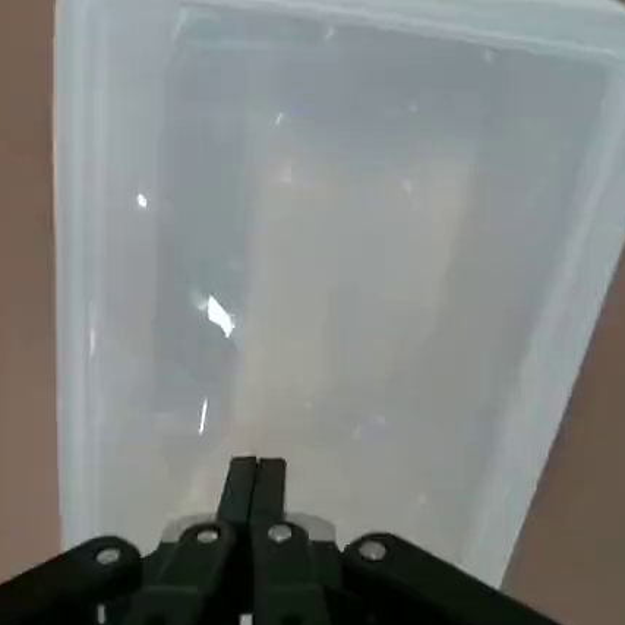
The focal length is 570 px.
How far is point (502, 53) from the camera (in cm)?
22.7
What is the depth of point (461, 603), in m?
0.086
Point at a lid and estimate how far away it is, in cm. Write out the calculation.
Location: (335, 252)
Opposite edges: (56, 259), (618, 259)
Size in pixels = 618 - 56 = 562 px
Physical size ≈ 24.6 cm
Distance = focal length * physical size / size in pixels = 570 * 24.6 / 562 = 25.0 cm
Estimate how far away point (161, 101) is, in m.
0.232
